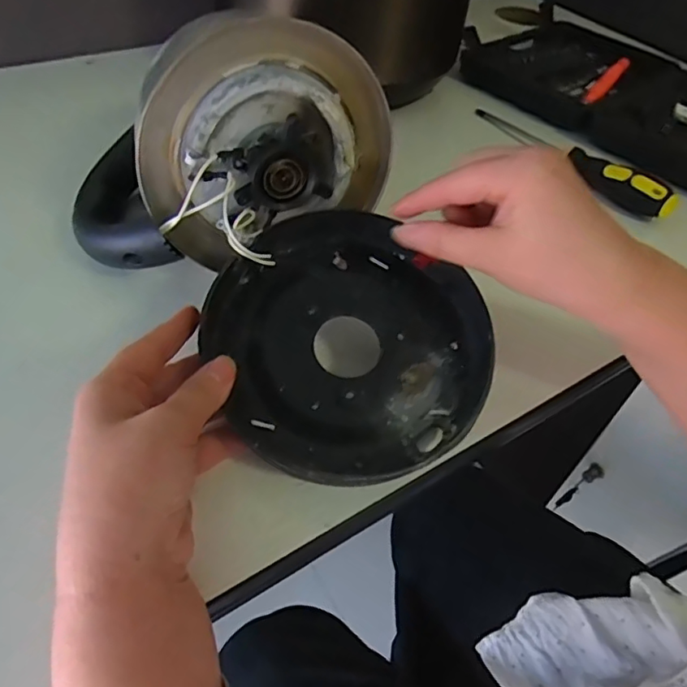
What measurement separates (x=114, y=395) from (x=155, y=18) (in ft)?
1.89

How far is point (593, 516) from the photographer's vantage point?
0.74 metres

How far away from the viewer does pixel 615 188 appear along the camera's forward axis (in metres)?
0.47

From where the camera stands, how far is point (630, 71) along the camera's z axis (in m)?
0.63

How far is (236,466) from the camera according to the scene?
28.8 cm

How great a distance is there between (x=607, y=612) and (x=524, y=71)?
532mm

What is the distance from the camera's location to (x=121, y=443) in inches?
8.12

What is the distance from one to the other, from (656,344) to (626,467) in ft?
1.75

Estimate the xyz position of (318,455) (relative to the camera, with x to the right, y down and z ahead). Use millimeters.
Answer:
(-13, 59, 285)

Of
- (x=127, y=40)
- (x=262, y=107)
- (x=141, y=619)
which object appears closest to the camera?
(x=141, y=619)

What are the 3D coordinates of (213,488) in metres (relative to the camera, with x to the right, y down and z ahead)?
(-0.067, 0.074, 0.279)

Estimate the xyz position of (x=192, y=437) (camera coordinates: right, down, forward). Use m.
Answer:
(-0.062, 0.039, 0.224)

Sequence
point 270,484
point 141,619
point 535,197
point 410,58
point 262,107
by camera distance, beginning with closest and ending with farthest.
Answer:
point 141,619 → point 535,197 → point 270,484 → point 262,107 → point 410,58

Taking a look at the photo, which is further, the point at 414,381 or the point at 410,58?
the point at 410,58

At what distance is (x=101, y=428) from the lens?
0.701 ft

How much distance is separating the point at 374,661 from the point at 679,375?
379 mm

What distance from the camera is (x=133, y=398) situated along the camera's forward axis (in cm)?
23.8

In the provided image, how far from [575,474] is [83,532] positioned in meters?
0.71

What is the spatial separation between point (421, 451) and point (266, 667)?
27.6 centimetres

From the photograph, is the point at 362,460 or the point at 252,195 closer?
the point at 362,460

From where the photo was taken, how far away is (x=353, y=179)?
1.202 ft

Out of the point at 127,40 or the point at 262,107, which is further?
the point at 127,40

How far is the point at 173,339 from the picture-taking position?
27.7cm
